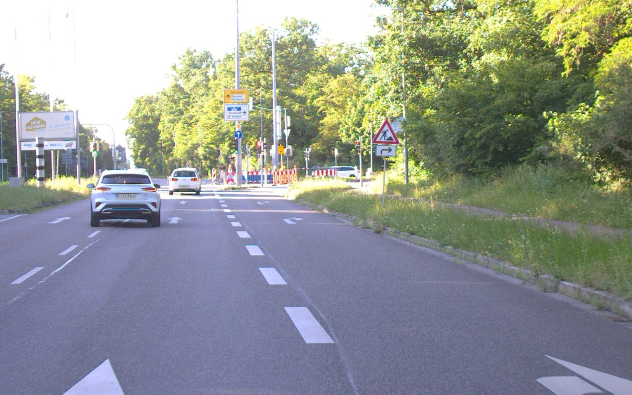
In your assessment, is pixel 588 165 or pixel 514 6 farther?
pixel 514 6

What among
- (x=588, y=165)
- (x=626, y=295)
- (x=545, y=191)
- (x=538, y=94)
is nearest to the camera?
(x=626, y=295)

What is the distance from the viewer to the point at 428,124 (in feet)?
187

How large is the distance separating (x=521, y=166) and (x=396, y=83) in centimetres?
1299

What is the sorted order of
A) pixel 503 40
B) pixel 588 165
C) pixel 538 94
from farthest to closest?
pixel 503 40 > pixel 538 94 > pixel 588 165

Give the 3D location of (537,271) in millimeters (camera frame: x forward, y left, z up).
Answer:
(18673, -3144, -1036)

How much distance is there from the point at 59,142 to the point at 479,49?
2646 centimetres

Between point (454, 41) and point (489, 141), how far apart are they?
10127 mm

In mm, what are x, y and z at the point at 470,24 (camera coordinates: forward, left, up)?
(59838, -7053, 7827)

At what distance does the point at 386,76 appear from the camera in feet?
219

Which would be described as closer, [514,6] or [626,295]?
[626,295]

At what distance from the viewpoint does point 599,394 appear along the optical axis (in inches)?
355

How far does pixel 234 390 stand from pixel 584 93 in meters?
42.1

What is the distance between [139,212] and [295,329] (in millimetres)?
21184

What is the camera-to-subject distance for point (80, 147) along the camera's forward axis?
2902 inches

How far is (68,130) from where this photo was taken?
241ft

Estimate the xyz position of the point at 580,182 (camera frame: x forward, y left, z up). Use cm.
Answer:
(3846, -773, 44)

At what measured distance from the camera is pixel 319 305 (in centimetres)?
1496

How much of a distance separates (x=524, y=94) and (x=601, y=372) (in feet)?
133

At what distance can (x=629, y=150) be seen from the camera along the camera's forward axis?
31020 millimetres

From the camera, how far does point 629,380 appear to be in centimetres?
976

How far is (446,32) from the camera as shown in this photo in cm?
5978

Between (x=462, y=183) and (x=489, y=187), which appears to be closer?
(x=489, y=187)
